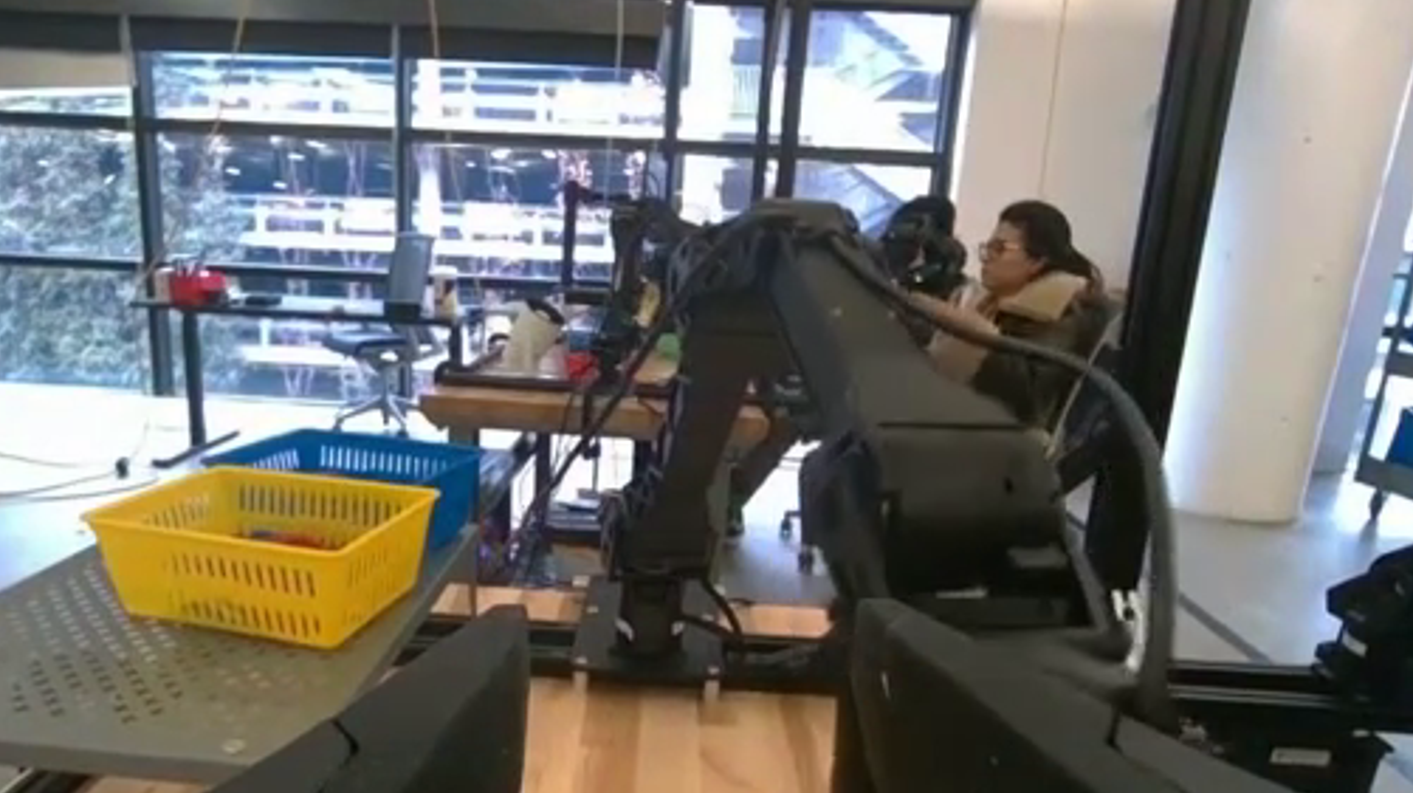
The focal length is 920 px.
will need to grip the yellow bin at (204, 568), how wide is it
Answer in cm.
16.5 centimeters.
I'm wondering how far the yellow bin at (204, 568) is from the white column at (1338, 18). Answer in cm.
458.9 centimeters.
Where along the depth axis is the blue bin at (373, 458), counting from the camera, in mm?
613 millimeters.
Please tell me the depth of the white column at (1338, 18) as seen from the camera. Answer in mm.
3457 millimeters.
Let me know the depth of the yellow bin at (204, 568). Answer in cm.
45.4 centimeters.
